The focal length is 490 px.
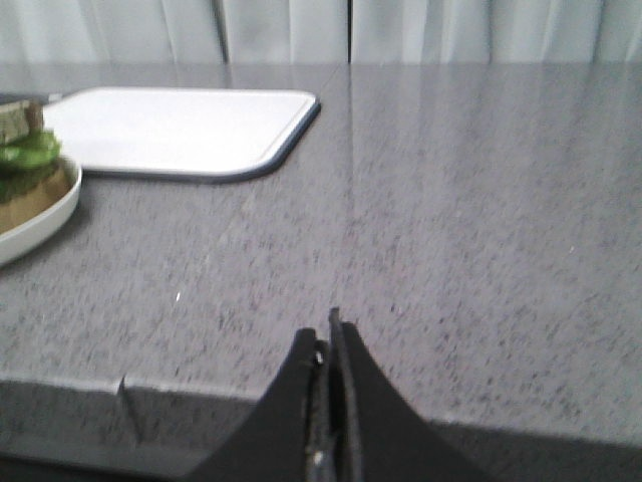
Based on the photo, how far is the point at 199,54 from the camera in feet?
2.575

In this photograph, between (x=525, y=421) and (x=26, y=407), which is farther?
(x=26, y=407)

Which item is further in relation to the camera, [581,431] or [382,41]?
[382,41]

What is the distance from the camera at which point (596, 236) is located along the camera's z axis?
0.972ft

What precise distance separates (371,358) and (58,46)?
2.966 feet

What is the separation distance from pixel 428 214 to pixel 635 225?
123 mm

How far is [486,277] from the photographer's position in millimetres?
265

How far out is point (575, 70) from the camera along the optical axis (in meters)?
0.647

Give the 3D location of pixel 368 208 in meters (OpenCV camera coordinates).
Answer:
(0.035, -0.014, 0.340)

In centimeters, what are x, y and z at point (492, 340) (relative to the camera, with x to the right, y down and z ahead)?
(7.8, 5.0, 22.4)

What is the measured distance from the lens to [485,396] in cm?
19.7

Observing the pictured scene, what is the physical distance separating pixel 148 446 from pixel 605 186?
33.5cm

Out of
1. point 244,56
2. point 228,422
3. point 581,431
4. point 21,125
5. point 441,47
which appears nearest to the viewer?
point 581,431

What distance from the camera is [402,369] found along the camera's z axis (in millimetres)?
211

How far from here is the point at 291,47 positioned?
29.82 inches

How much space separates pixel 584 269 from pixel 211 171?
0.266 metres

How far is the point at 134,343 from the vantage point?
23.2cm
